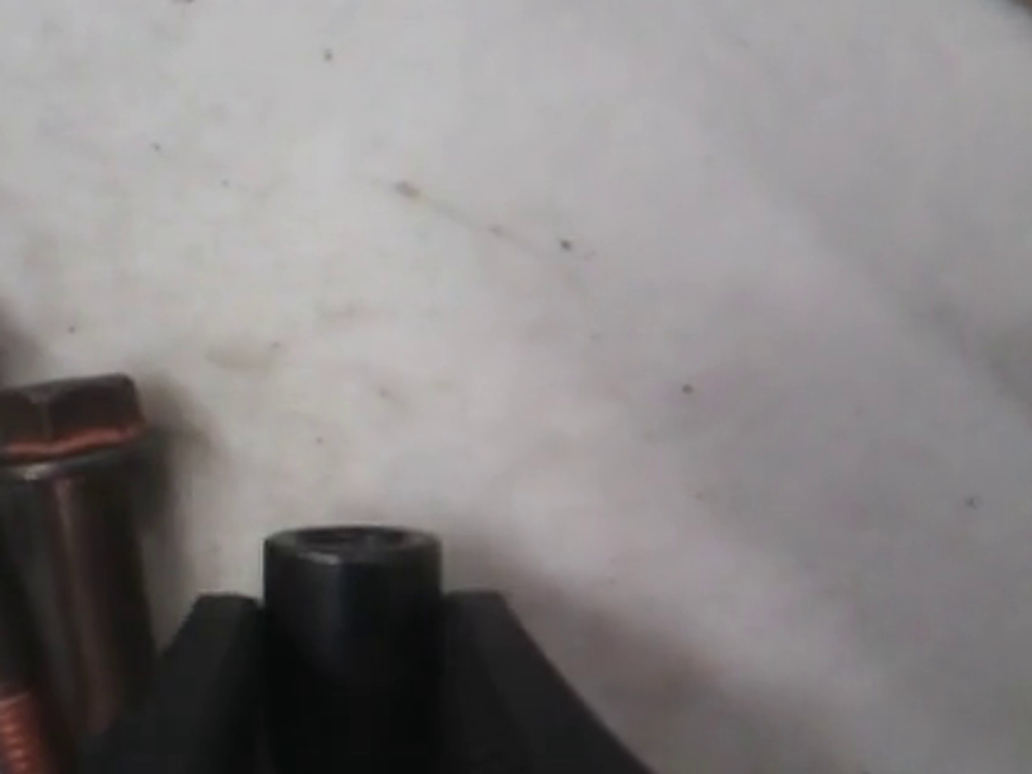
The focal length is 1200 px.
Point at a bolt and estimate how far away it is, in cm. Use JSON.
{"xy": [66, 434], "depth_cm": 12.9}
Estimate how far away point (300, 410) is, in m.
0.138
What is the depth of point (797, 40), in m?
0.127
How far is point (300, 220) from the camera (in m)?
0.138
